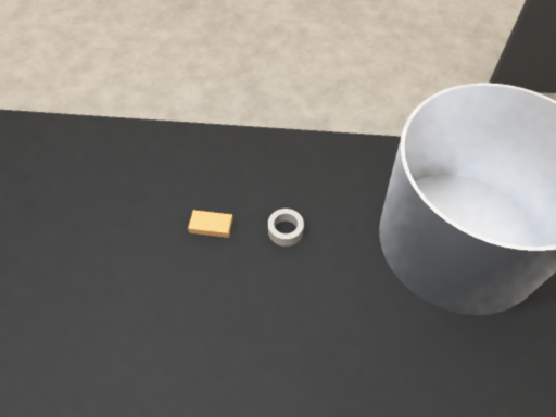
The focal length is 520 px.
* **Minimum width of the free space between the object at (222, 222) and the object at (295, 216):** 50 mm
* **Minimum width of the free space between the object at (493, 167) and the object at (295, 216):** 102 mm
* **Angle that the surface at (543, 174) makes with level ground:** 88°
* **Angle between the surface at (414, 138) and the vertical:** 1°
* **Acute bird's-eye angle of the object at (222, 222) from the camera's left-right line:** 8°
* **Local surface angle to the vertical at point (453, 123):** 2°
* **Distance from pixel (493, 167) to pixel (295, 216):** 282 mm
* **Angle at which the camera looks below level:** 56°
